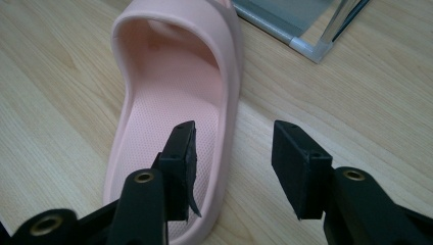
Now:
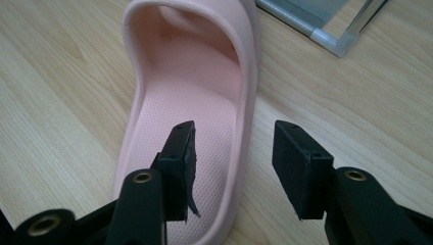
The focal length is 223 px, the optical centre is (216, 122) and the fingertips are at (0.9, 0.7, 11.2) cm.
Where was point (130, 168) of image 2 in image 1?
[119, 170]
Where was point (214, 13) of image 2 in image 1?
[195, 26]
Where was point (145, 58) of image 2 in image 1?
[134, 67]
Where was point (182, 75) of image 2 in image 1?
[168, 81]
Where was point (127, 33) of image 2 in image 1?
[116, 44]
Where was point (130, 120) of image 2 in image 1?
[119, 125]
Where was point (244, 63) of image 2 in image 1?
[224, 70]
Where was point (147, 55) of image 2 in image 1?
[136, 64]
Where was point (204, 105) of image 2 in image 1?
[189, 109]
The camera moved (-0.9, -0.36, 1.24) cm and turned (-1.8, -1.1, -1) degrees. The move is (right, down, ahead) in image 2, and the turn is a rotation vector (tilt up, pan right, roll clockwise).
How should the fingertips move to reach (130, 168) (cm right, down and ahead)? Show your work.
In image 1: (119, 170)
Lens distortion: small
Corrected for the turn = (119, 170) rotated by (1.8, 1.1, 1) degrees = (124, 161)
Shift in y = 161 − 168 = -7 px, too small to triangulate
Depth ≈ 14.6 cm
Right of the camera = (x − centre x) × depth / focal length = (130 − 216) × 14.6 / 223 = -5.6 cm
Down from the camera = (y − centre y) × depth / focal length = (168 − 122) × 14.6 / 223 = 3.0 cm
Offset = (right, down, depth) − fingertips = (-5.6, 3.0, 14.6) − (0.9, 0.7, 11.2) = (-6.5, 2.3, 3.4) cm
Between the fingers? no
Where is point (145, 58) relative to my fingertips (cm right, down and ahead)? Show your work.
In image 1: (134, 67)
Lens distortion: small
Corrected for the turn = (134, 67) rotated by (1.8, 1.1, 1) degrees = (139, 59)
Shift in x = 139 − 145 = -6 px, too small to triangulate
Depth ≈ 16.2 cm
Right of the camera = (x − centre x) × depth / focal length = (145 − 216) × 16.2 / 223 = -5.2 cm
Down from the camera = (y − centre y) × depth / focal length = (58 − 122) × 16.2 / 223 = -4.6 cm
Offset = (right, down, depth) − fingertips = (-5.2, -4.6, 16.2) − (0.9, 0.7, 11.2) = (-6.1, -5.3, 5.0) cm
Between the fingers? no
